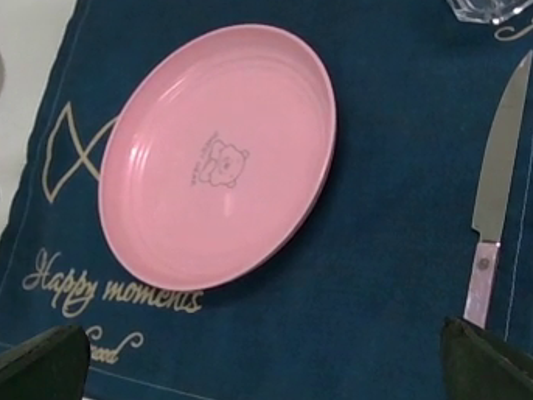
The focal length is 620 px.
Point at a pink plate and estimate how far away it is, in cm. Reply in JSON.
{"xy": [221, 145], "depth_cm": 45.1}
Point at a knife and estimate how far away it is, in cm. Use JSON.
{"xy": [504, 134], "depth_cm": 35.2}
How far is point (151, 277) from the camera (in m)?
0.422
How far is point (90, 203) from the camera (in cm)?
50.8
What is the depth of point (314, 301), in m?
0.382
